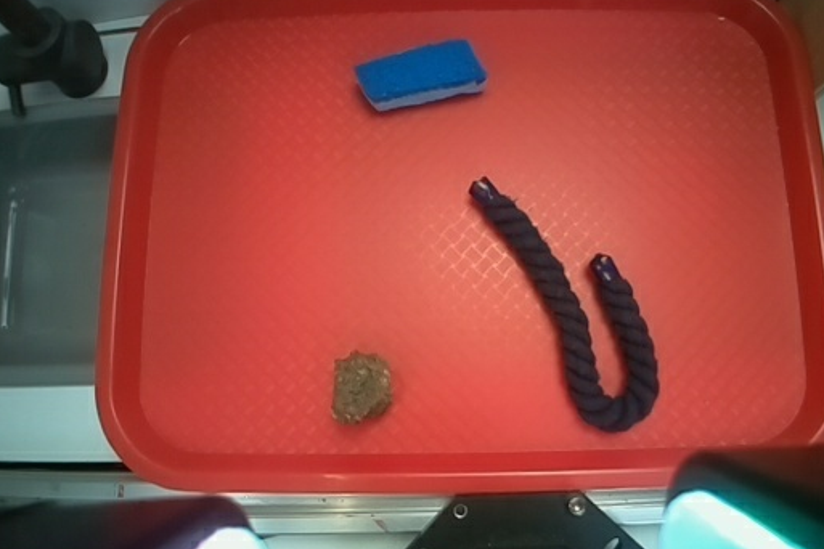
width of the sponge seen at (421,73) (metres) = 0.033
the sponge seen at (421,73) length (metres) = 0.072
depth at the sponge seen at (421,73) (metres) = 0.306
